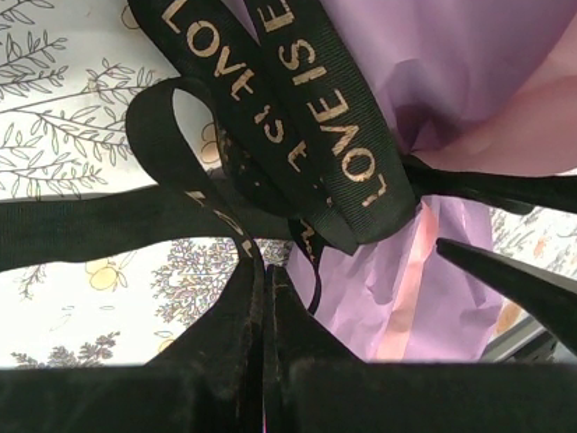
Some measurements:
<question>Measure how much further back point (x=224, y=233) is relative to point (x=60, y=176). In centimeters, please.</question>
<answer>5.4</answer>
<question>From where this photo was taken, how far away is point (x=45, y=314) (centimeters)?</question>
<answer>19.1</answer>
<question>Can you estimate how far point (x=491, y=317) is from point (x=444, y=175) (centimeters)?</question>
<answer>13.3</answer>
